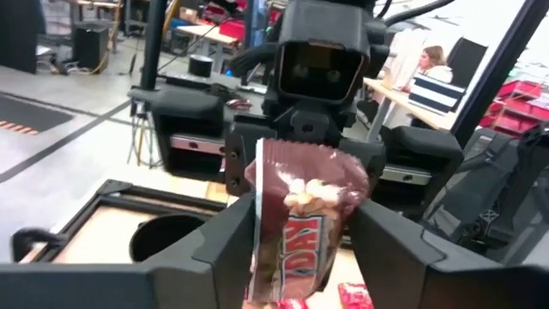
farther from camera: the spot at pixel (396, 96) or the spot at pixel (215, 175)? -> the spot at pixel (396, 96)
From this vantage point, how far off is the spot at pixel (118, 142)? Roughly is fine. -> roughly 2.5 meters
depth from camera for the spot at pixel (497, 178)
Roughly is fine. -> roughly 1.2 meters
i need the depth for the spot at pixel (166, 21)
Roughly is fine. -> roughly 0.9 meters
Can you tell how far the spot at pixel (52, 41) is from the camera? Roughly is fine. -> roughly 3.8 meters
